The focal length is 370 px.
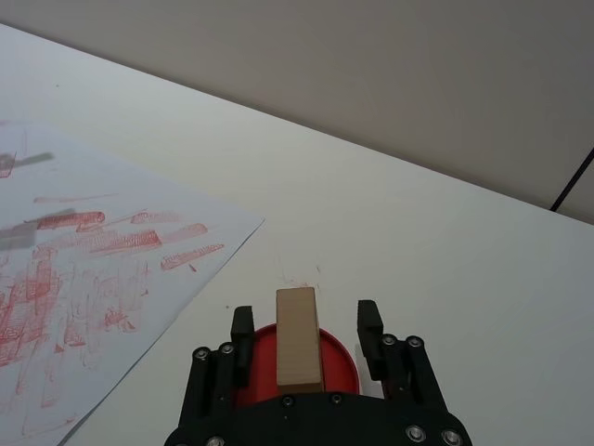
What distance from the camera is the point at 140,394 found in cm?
17.4

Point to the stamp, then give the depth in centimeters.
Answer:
(298, 336), 14.3 centimeters

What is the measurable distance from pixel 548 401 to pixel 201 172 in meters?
0.28

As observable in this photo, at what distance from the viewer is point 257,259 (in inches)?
9.54

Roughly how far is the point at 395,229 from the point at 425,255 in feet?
0.10

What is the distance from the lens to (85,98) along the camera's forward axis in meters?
0.39

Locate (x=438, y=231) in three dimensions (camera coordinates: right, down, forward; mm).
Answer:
(106, 7, 276)

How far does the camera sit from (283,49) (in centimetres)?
36.9

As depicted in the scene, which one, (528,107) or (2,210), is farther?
(528,107)

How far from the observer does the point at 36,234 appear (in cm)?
24.2

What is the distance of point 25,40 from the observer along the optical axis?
1.658ft

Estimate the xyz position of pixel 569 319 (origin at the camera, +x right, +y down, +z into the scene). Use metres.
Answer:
(0.172, 0.061, 0.229)

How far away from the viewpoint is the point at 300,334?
14.3cm

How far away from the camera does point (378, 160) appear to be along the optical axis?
342mm

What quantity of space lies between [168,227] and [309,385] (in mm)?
169

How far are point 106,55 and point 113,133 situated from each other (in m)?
0.22

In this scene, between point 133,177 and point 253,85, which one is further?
point 253,85

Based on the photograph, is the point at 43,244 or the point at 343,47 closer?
the point at 43,244
